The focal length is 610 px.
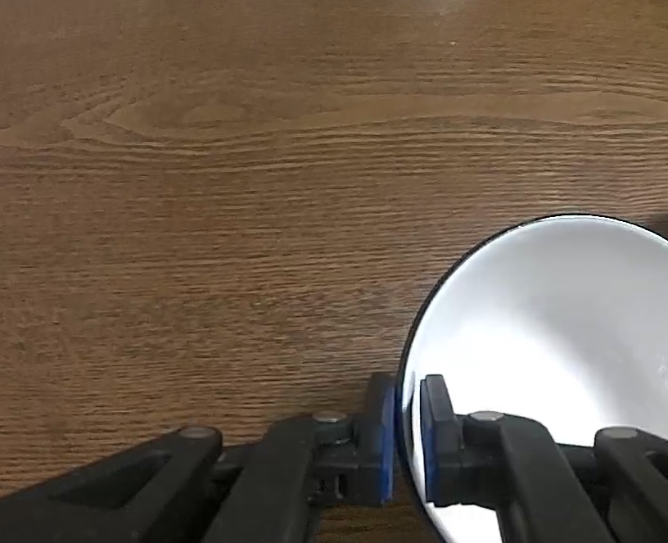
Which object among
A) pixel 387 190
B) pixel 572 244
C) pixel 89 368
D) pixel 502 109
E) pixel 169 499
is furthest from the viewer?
pixel 502 109

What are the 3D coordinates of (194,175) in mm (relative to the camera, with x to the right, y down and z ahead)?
(-65, -44, 277)

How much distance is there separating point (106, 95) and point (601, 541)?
0.307m

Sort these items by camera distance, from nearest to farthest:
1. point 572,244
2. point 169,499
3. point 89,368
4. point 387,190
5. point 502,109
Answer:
1. point 169,499
2. point 572,244
3. point 89,368
4. point 387,190
5. point 502,109

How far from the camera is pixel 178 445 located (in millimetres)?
93

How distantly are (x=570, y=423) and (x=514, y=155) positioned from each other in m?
0.154

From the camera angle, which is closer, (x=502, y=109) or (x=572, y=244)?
(x=572, y=244)

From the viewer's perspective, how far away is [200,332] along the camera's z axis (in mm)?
245

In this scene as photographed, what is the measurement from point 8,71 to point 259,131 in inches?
6.42

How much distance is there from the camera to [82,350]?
0.239m

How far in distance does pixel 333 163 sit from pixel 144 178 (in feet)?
0.295

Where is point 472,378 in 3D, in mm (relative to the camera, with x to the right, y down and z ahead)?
(40, 32, 173)

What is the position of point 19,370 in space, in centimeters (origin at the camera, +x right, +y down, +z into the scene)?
(-13.5, 4.3, 23.3)

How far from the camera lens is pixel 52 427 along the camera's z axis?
0.736 feet

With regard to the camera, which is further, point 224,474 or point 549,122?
point 549,122

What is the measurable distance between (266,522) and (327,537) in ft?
0.510

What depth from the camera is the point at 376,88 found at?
305mm

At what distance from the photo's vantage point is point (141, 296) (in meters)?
0.250

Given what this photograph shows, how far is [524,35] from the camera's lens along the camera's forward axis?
12.97 inches

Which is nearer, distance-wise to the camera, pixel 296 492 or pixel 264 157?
pixel 296 492

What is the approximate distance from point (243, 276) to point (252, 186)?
4.5 centimetres

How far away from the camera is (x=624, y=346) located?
177 millimetres

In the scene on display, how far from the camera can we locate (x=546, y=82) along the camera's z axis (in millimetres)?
313
